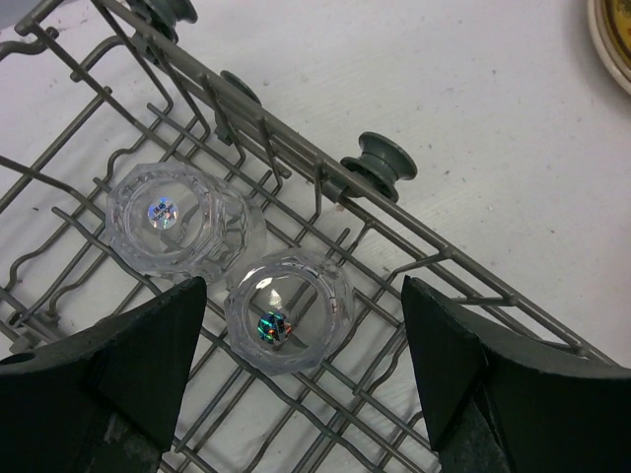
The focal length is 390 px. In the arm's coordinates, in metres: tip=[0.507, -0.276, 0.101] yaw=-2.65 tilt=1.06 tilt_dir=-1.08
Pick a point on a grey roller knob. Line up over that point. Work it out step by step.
Grey roller knob: pixel (385, 165)
Going straight down, the gripper lands at: (300, 303)
Gap right in the picture ≈ 0.033 m
Gap up in the picture ≈ 0.054 m
Picture right, in the arm's axes = (cos(yaw), sin(yaw)) = (cos(-2.65), sin(-2.65)) = (-0.882, -0.472)
Picture up, in the arm's axes = (-sin(yaw), cos(yaw)) = (0.472, -0.882)
Move = gap right × picture right + gap up × picture up = 0.033 × (-0.882, -0.472) + 0.054 × (0.472, -0.882) = (-0.004, -0.063) m
Goal = tip + move = (0.507, -0.276) + (-0.004, -0.063) = (0.503, -0.339) m
Length of the move = √((-0.004)² + (-0.063)²) = 0.063 m
Lined up before moving (within 0.02 m)? 0.063 ≥ 0.02, so no
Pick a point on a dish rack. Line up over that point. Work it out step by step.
Dish rack: pixel (351, 423)
Going straight down, the gripper lands at: (300, 303)
Gap right in the picture ≈ 0.026 m
Gap up in the picture ≈ -0.064 m
Picture right, in the arm's axes = (cos(yaw), sin(yaw)) = (cos(-2.65), sin(-2.65)) = (-0.882, -0.472)
Picture up, in the arm's axes = (-sin(yaw), cos(yaw)) = (0.472, -0.882)
Move = gap right × picture right + gap up × picture up = 0.026 × (-0.882, -0.472) + (-0.064) × (0.472, -0.882) = (-0.053, 0.044) m
Goal = tip + move = (0.507, -0.276) + (-0.053, 0.044) = (0.454, -0.232) m
Length of the move = √((-0.053)² + 0.044²) = 0.069 m
Lined up before moving (within 0.02 m)? 0.069 ≥ 0.02, so no
